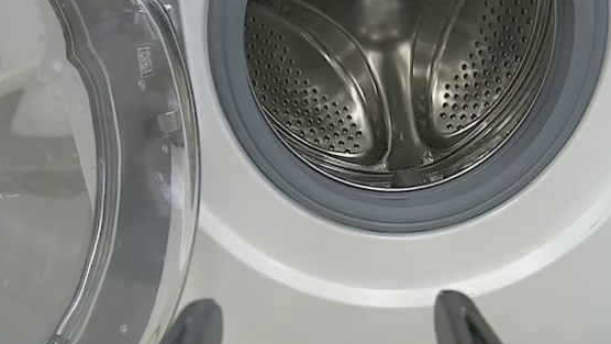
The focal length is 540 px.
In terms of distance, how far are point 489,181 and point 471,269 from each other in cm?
9.3

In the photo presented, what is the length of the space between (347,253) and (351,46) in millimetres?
288

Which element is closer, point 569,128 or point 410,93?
point 569,128

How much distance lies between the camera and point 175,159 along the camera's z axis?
1.054 feet

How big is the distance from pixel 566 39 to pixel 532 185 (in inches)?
5.01

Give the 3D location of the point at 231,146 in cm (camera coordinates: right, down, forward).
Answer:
(-6.2, -2.0, 46.8)

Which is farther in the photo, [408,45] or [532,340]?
[408,45]

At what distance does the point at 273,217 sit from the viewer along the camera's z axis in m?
0.496

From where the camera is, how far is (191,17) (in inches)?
16.73

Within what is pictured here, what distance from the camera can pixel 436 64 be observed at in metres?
0.711

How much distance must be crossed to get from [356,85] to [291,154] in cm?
25.7

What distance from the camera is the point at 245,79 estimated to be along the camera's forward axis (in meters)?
0.443

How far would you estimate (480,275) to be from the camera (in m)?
0.511

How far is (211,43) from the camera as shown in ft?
1.415

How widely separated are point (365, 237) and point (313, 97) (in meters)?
0.240

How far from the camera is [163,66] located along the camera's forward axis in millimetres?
303

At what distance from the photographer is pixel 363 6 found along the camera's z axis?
0.669 metres

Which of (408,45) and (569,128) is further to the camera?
(408,45)

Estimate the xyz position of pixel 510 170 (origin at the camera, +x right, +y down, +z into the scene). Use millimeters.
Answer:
(179, -1, 468)

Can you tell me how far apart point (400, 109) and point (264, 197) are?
12.19 inches

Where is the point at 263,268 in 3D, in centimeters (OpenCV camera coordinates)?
(-3.9, 9.0, 50.4)
